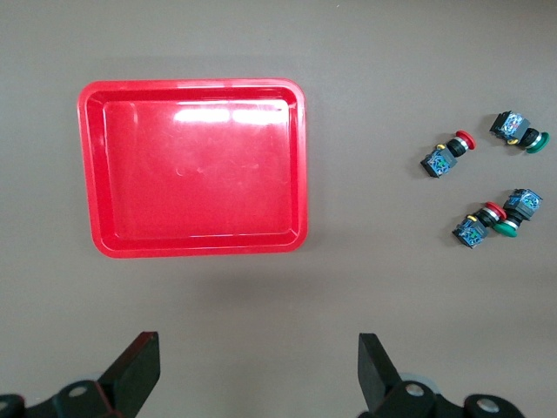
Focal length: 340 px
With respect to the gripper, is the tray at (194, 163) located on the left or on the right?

Looks like left.

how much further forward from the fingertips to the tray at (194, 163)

0.387 meters.

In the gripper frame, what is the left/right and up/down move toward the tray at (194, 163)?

It's 0.129 meters to the left and 0.108 meters up.

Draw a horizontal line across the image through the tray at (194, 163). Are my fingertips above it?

No.

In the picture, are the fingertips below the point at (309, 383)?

No.

